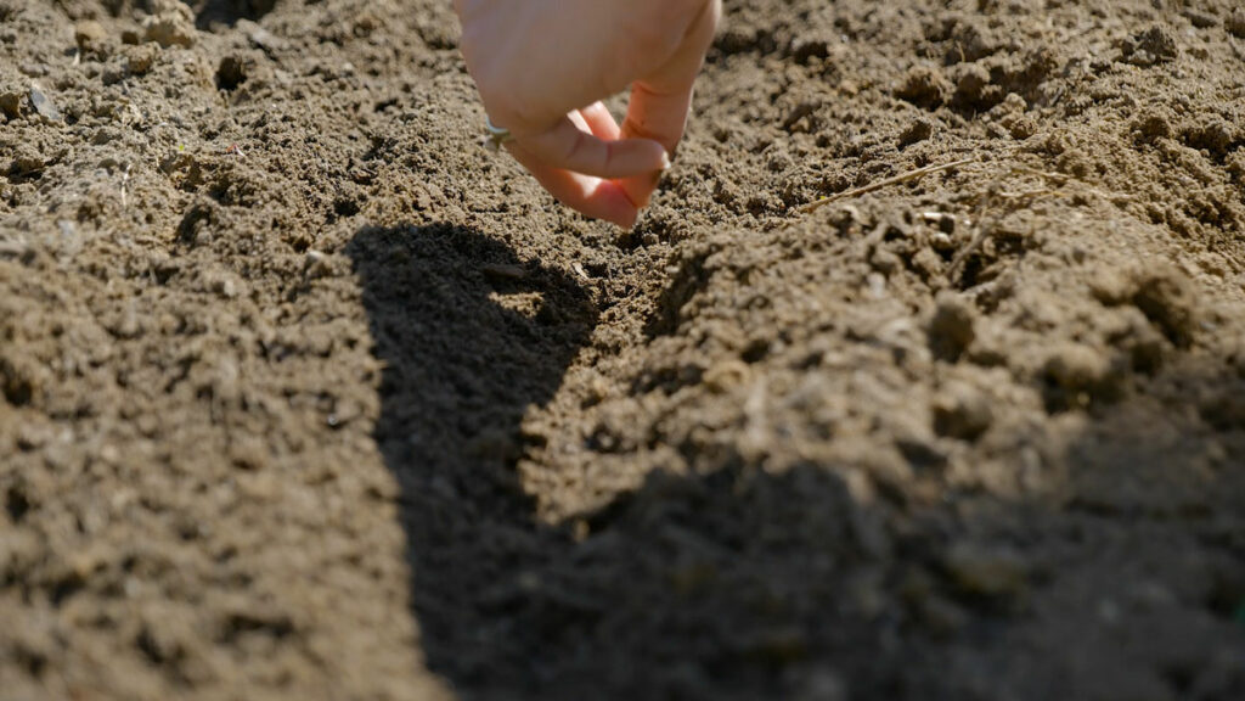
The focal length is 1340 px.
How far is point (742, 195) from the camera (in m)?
0.480
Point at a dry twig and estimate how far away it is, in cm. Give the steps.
Position in the image: (884, 184)
Endpoints: (799, 208), (975, 157)
Apparent span = √((975 − 799)² + (208 − 157)²) = 183 px
Physical span ≈ 6.0 cm
Depth = focal length × physical span / apparent span = 1340 × 6.0 / 183 = 43.9 cm
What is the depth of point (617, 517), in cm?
34.9
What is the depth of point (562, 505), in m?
0.358
